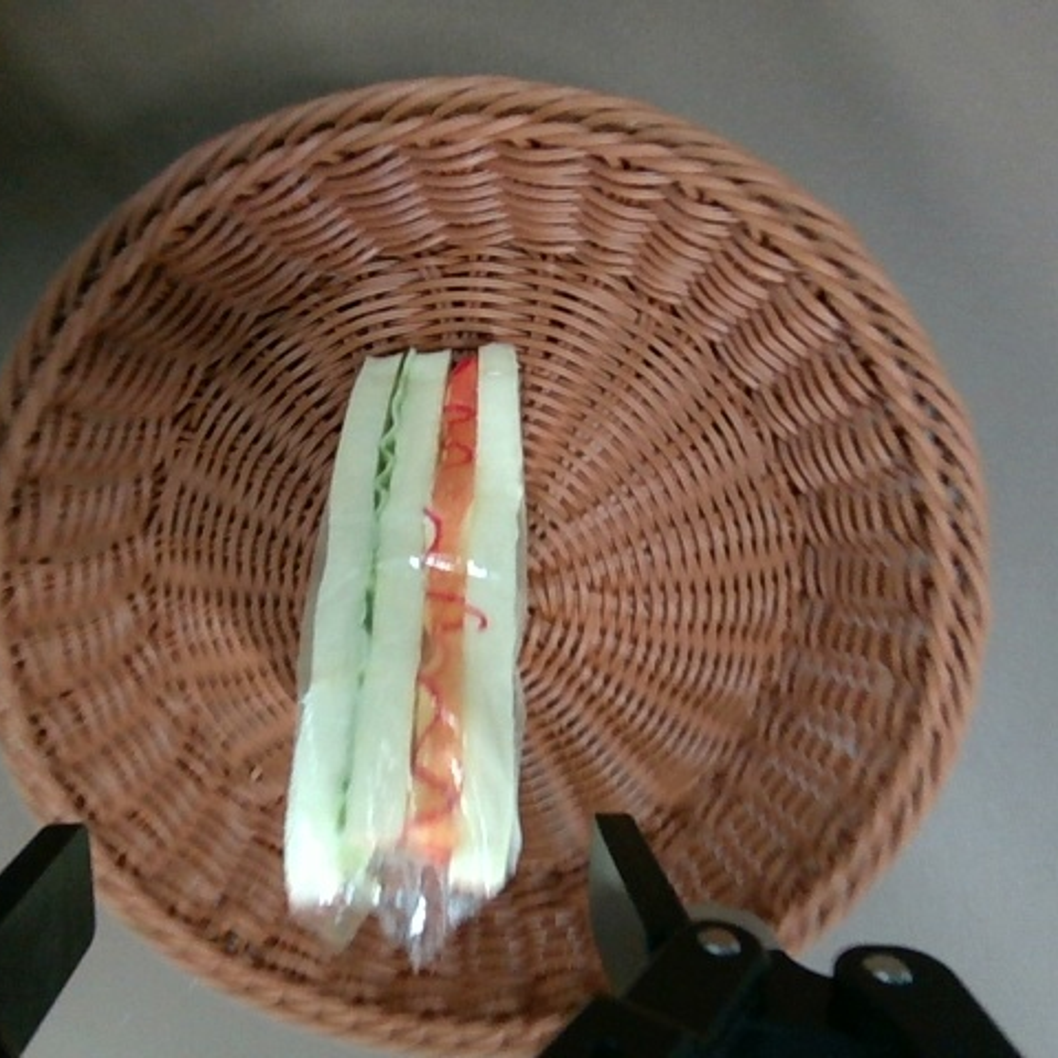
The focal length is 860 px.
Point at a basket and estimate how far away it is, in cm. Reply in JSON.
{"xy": [757, 633], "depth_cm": 28.5}
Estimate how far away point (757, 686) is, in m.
0.287
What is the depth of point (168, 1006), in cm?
34.6
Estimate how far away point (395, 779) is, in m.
0.185
